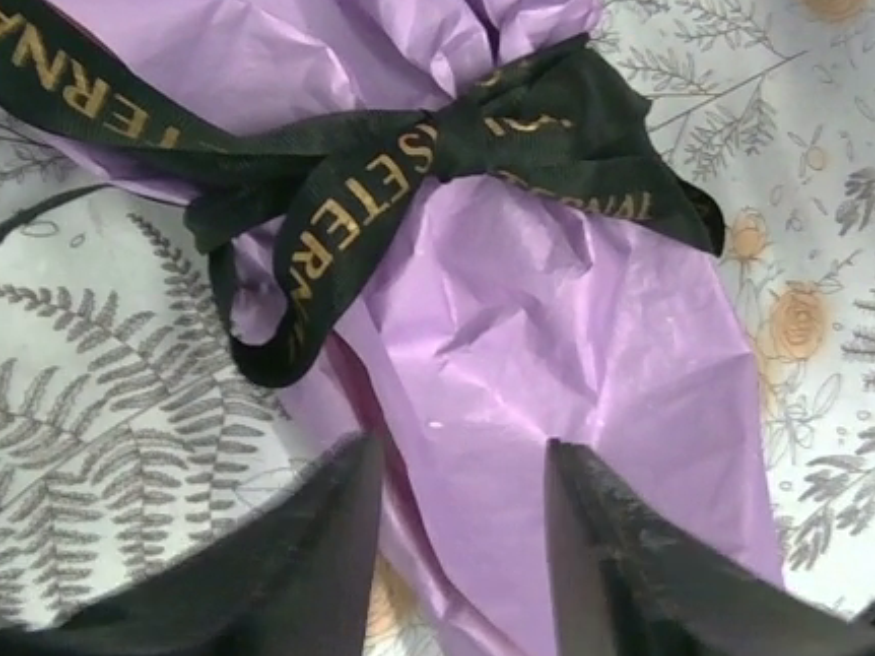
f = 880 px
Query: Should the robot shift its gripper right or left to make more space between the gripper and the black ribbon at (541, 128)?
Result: Left
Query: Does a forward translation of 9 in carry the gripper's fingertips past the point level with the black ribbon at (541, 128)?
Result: Yes
